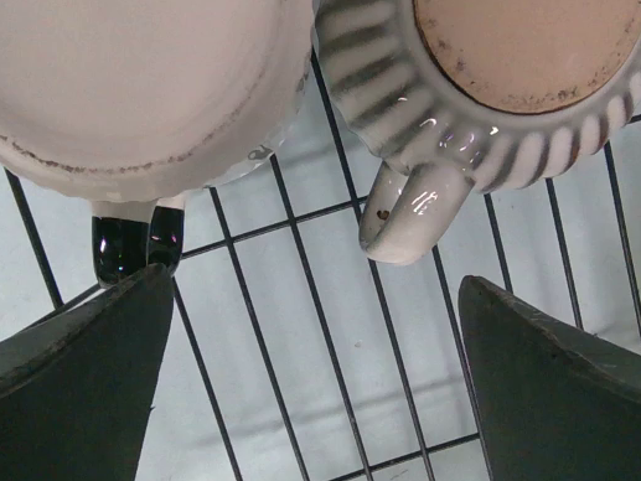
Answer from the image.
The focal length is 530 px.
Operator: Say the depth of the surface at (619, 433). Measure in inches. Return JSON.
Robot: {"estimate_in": 2.8}
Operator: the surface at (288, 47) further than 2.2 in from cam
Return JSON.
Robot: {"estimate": true}
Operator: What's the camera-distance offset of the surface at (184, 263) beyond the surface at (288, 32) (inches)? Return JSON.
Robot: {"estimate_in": 5.0}
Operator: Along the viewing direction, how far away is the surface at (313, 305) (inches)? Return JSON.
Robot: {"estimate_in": 9.6}
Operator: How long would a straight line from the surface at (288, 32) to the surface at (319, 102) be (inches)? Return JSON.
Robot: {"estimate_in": 4.8}
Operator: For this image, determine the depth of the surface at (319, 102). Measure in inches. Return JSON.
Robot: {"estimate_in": 9.0}
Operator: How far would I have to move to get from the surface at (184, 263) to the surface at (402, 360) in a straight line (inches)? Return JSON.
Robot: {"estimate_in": 4.3}
